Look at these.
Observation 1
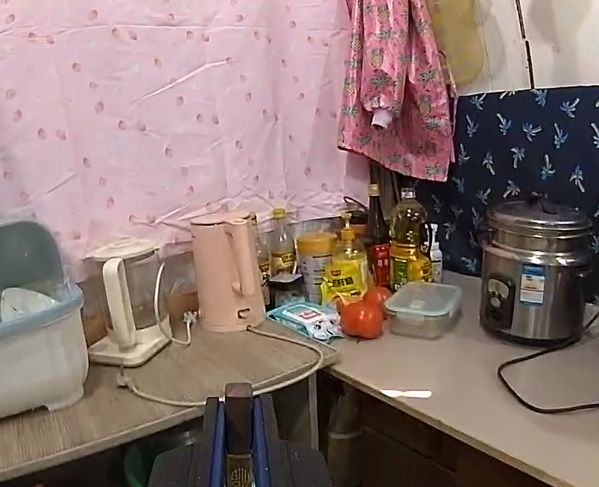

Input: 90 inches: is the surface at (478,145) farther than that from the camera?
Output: No.
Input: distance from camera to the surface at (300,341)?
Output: Maybe 35.6 inches.
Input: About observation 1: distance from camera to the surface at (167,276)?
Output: Depth: 40.7 inches.
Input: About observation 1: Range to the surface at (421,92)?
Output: The surface at (421,92) sits about 45.0 inches away.
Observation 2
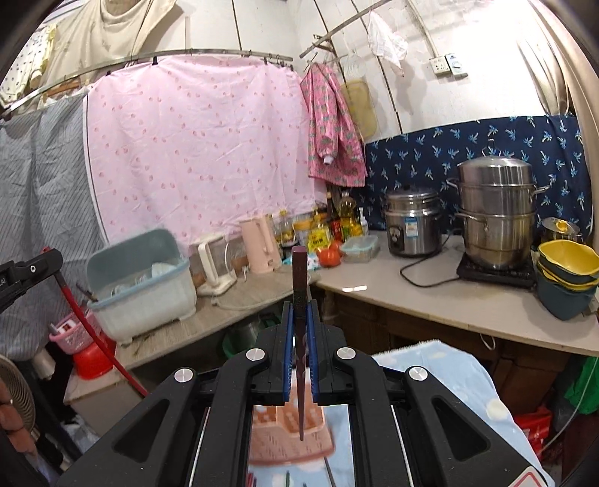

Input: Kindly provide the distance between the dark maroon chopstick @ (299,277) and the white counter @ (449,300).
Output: It comes to 24.0 inches.
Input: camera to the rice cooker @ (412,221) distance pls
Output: Depth: 31.4 inches.
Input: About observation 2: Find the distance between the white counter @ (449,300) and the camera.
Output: 21.4 inches from the camera.
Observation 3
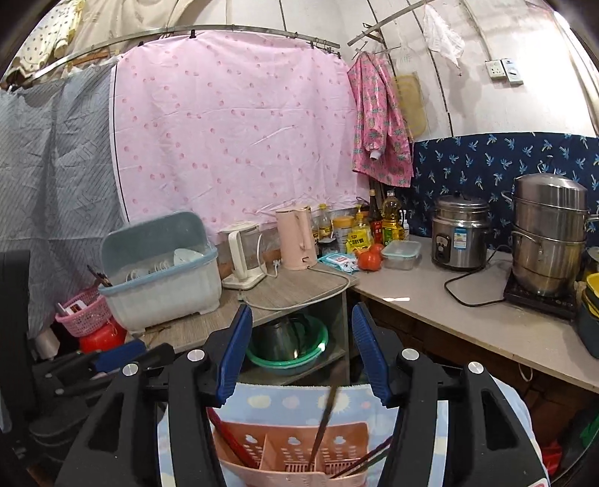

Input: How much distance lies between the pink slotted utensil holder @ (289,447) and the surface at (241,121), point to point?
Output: They're about 40.2 inches apart.
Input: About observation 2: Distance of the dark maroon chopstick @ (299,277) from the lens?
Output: It's roughly 4.5 inches from the lens.
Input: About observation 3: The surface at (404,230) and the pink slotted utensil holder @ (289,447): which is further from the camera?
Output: the surface at (404,230)
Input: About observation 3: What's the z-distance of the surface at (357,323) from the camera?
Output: Close to 4.2 inches.
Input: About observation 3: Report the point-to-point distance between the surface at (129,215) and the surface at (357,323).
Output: About 35.6 inches, straight-line.
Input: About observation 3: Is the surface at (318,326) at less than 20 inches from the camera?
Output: No.
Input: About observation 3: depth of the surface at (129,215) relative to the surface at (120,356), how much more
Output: About 22.4 inches.
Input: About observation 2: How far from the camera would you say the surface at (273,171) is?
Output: The depth is 45.2 inches.
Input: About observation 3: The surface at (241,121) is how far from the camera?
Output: Somewhere near 33.5 inches.
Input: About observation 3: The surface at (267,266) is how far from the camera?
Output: Close to 39.4 inches.
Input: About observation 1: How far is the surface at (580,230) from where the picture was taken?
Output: It's about 30.7 inches away.
